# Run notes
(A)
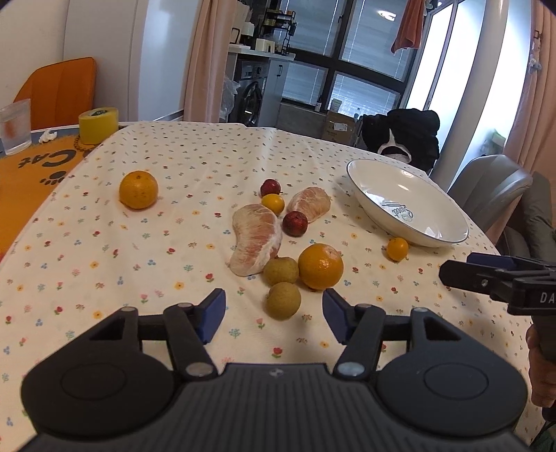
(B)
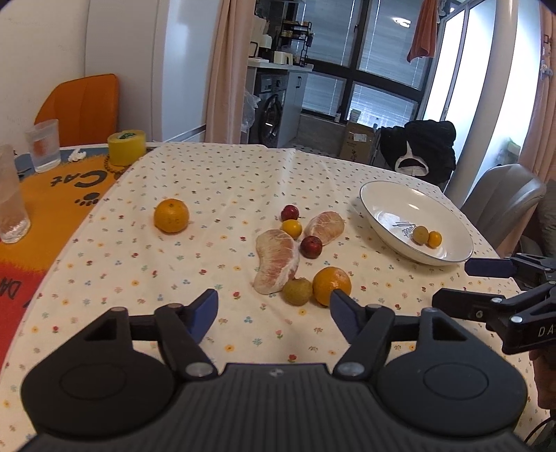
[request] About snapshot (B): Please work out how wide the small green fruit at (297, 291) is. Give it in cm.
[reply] Somewhere near 2.9 centimetres.
